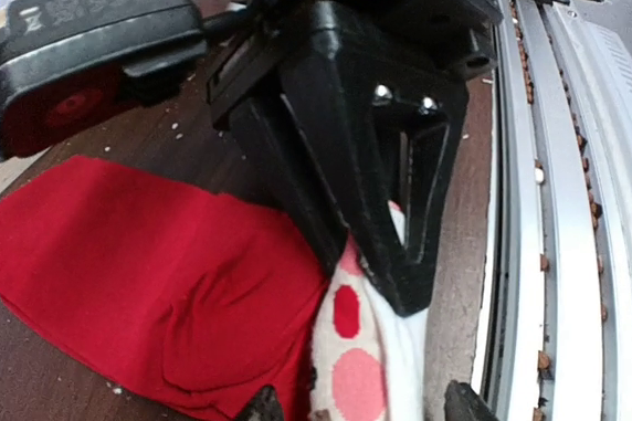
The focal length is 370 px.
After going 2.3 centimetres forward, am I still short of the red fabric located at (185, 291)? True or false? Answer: True.
